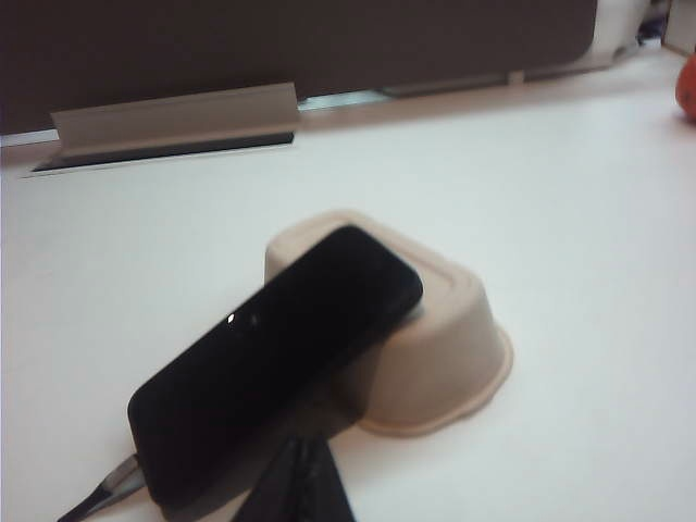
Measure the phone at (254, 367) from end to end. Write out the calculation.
True span ≈ 16.7 cm
Opposite edges: (140, 466), (390, 251)
Span in pixels = √((390 − 140)² + (466 − 251)²) = 330 px
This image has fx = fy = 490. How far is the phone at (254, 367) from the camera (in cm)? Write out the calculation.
Depth = focal length × true span / span in pixels = 490 × 16.7 / 330 = 24.8 cm
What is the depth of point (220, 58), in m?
0.720
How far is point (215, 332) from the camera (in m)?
0.282
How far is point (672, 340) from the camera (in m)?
0.295
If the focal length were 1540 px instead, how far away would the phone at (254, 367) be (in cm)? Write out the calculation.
Depth = focal length × true span / span in pixels = 1540 × 16.7 / 330 = 77.9 cm
